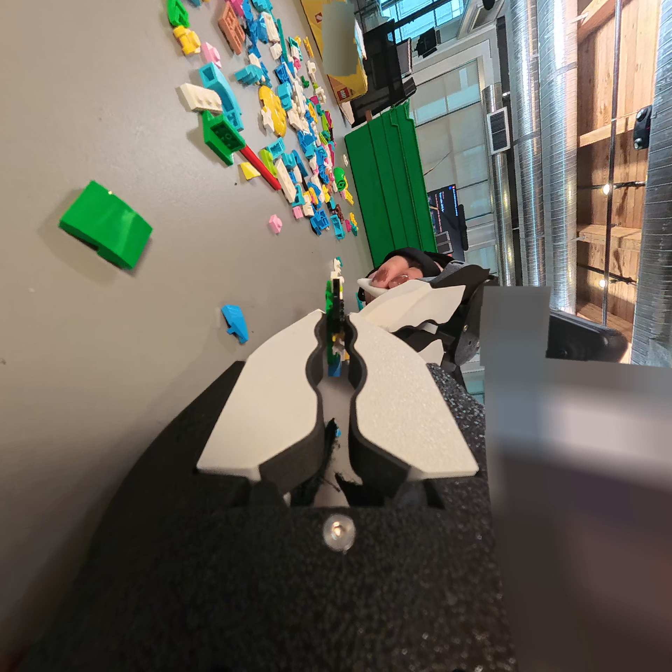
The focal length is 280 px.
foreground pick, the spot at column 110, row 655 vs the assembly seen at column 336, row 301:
The spot at column 110, row 655
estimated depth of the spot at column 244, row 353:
12.2 centimetres
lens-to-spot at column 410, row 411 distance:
7.8 centimetres
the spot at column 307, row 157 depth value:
27.4 centimetres
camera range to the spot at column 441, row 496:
5.9 centimetres
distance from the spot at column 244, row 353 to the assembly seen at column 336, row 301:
4.6 centimetres
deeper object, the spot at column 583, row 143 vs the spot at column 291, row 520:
The spot at column 583, row 143
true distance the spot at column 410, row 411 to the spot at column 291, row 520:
4.1 centimetres
